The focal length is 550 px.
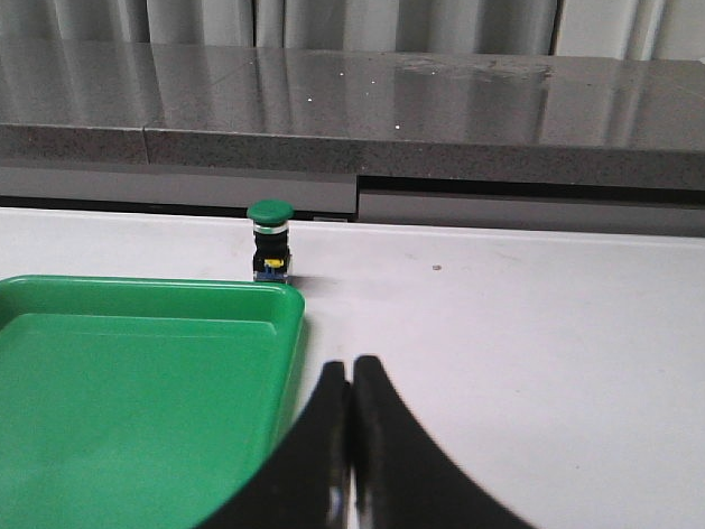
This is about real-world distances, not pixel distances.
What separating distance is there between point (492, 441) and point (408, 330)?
0.387ft

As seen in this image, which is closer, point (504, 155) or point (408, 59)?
point (504, 155)

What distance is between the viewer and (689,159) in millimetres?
545

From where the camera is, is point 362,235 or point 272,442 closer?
point 272,442

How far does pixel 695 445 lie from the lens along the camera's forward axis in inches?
13.61

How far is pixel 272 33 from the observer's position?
110.9 cm

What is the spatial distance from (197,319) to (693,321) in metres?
0.405

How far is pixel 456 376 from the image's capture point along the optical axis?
0.394m

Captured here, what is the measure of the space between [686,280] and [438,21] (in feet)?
2.623

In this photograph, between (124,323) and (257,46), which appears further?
(257,46)

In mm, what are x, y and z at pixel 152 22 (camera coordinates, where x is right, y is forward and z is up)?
(-409, 1125, 495)

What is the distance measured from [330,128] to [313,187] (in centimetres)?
6.6

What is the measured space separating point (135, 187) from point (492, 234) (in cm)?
39.7

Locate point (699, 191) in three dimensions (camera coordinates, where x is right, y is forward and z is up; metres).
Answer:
(0.361, 0.580, 0.076)

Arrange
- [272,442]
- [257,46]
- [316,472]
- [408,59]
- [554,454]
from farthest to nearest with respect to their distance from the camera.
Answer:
[257,46] → [408,59] → [554,454] → [272,442] → [316,472]

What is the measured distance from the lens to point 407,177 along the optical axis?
60.4 cm

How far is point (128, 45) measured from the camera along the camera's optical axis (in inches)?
40.82

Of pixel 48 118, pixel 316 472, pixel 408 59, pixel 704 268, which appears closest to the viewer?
pixel 316 472

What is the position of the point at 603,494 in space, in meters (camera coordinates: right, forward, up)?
(0.139, 0.313, -0.127)

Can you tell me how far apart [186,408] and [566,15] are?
3.374 feet

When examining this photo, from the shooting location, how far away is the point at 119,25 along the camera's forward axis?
1.152 metres

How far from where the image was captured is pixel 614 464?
0.331 metres

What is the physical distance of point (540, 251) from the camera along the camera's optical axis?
1.840 feet
